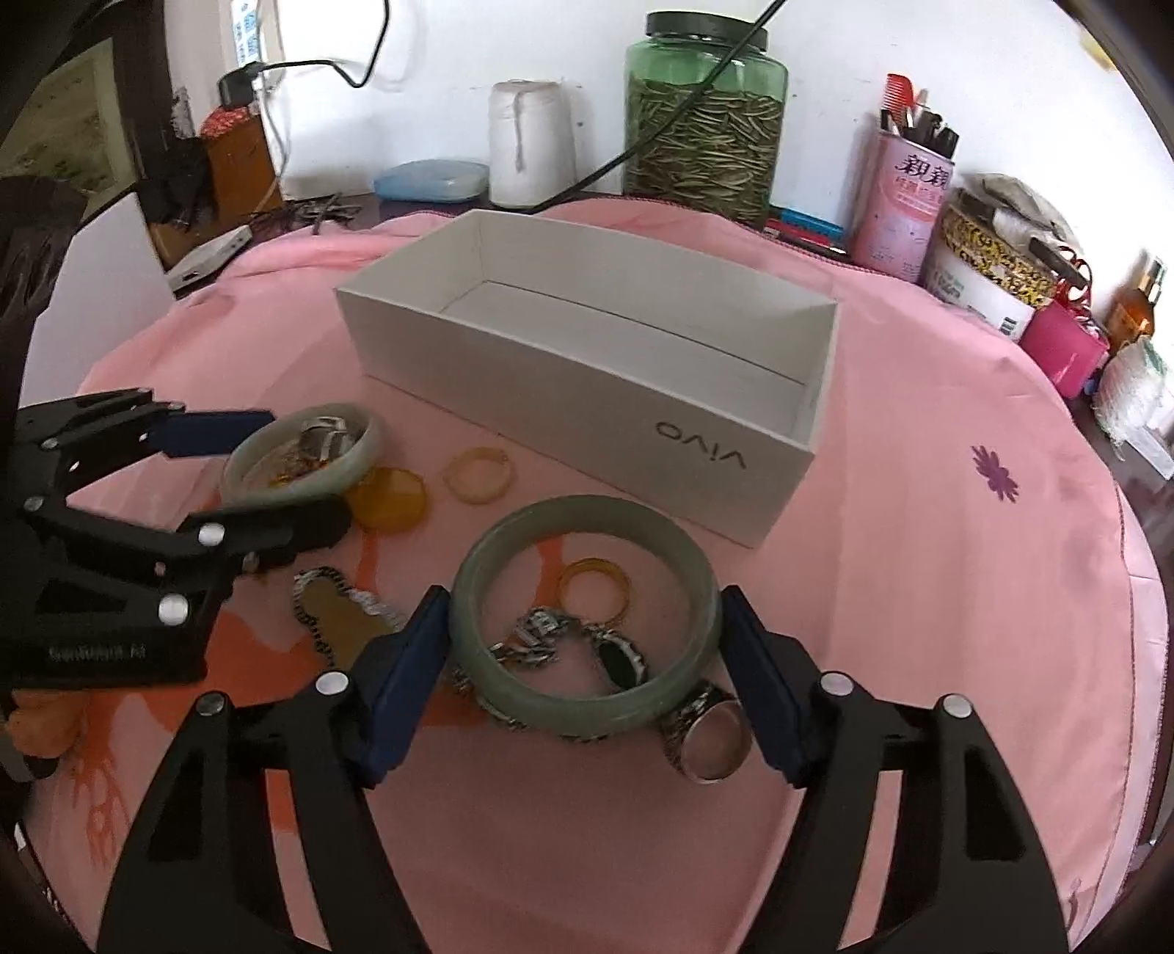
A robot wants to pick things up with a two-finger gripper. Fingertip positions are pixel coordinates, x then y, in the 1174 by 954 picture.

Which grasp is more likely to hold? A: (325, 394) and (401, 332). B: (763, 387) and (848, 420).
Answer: B

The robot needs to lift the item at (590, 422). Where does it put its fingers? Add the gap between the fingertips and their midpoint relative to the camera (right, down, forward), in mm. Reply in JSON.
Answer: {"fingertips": [[750, 390], [853, 459]], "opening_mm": 46, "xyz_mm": [78, -20, 147]}

